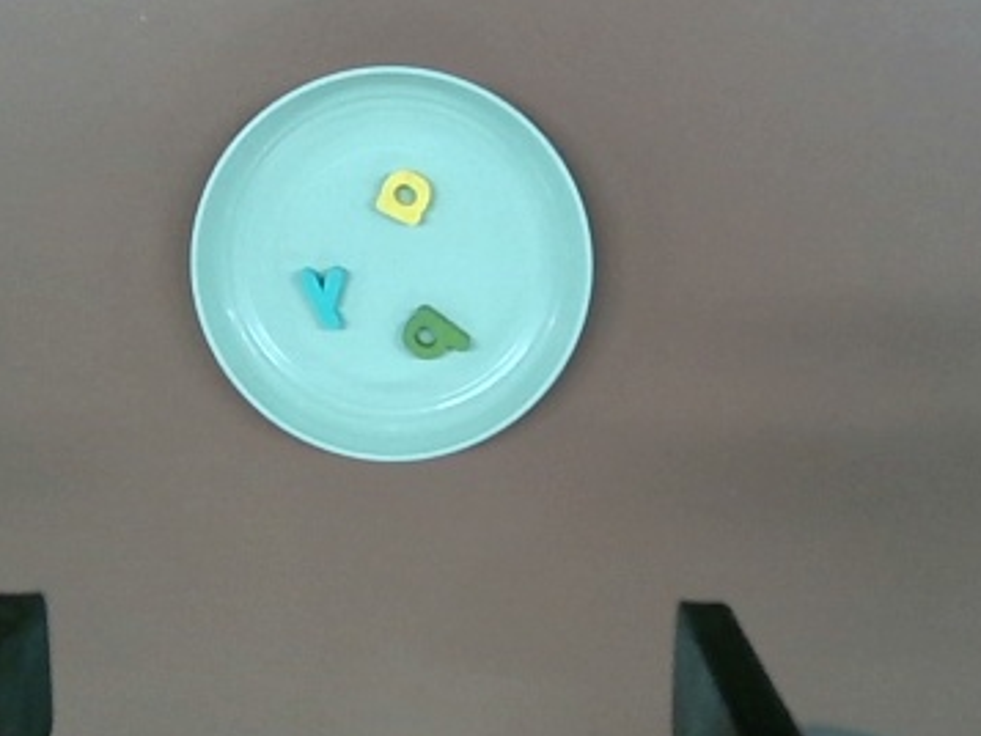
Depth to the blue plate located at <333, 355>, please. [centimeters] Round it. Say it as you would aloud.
fifty-six centimetres
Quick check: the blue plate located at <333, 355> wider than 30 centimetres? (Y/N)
N
